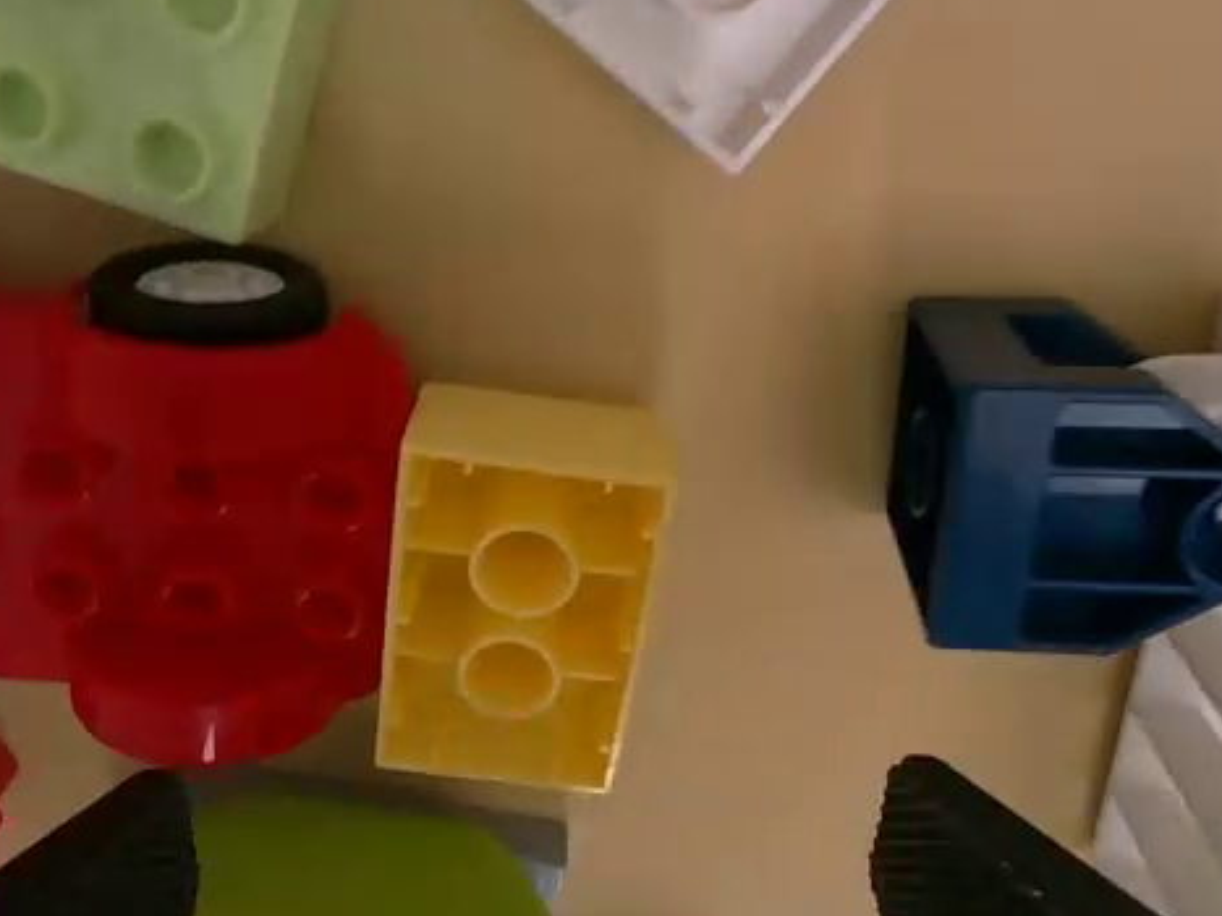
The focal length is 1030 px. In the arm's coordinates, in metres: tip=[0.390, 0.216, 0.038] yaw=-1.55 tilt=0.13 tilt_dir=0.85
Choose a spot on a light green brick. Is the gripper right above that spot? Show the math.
Light green brick: pixel (147, 40)
Where the gripper would land: (563, 624)
Offset right in the image ≈ -0.042 m
Offset up in the image ≈ 0.069 m
Image right, in the arm's axes = (cos(yaw), sin(yaw)) = (cos(-1.55), sin(-1.55)) = (0.021, -1.000)
Image up, in the arm's axes = (-sin(yaw), cos(yaw)) = (1.000, 0.021)
Move = offset right * image right + offset up * image up = -0.042 * (0.021, -1.000) + 0.069 * (1.000, 0.021) = (0.068, 0.043) m
New position = tip + move = (0.390, 0.216) + (0.068, 0.043) = (0.458, 0.259) m
Distance to move = sqrt(0.068^2 + 0.043^2) = 0.080 m
Lined up (within 0.02 m)? 0.080 >= 0.02, so no
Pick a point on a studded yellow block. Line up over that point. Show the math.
Studded yellow block: pixel (529, 516)
Where the gripper would land: (563, 624)
Offset right in the image ≈ -0.004 m
Offset up in the image ≈ 0.016 m
Image right, in the arm's axes = (cos(yaw), sin(yaw)) = (cos(-1.55), sin(-1.55)) = (0.021, -1.000)
Image up, in the arm's axes = (-sin(yaw), cos(yaw)) = (1.000, 0.021)
Move = offset right * image right + offset up * image up = -0.004 * (0.021, -1.000) + 0.016 * (1.000, 0.021) = (0.016, 0.004) m
New position = tip + move = (0.390, 0.216) + (0.016, 0.004) = (0.406, 0.220) m
Distance to move = sqrt(0.016^2 + 0.004^2) = 0.016 m
Lined up already (within 0.02 m)? 0.016 < 0.02, so yes
